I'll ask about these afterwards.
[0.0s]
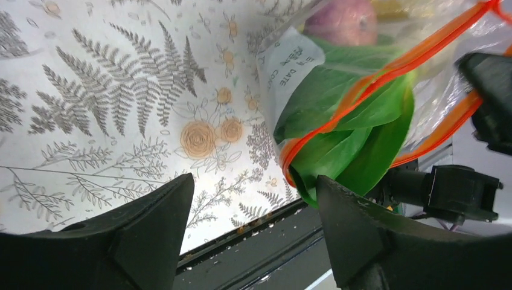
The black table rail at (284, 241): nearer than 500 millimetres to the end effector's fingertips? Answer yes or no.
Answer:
Yes.
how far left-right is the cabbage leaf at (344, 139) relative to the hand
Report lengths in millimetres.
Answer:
Right by 56 millimetres.
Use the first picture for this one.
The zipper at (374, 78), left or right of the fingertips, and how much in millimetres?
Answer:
Right by 64 millimetres.
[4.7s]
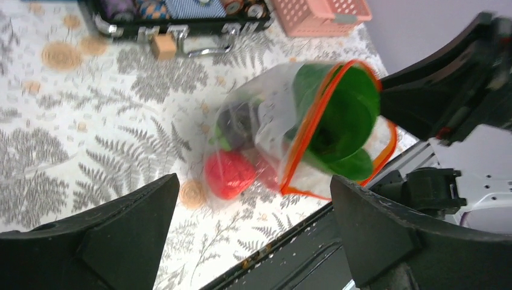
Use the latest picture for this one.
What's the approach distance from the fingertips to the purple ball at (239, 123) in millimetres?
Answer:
130 millimetres.
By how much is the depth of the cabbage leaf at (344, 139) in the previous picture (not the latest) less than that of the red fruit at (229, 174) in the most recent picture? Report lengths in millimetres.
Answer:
169 millimetres.
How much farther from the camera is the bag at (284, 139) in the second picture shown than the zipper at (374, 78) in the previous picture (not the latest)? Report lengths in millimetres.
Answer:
88 millimetres.
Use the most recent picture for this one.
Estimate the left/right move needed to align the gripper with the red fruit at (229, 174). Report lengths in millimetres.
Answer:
Left by 33 millimetres.
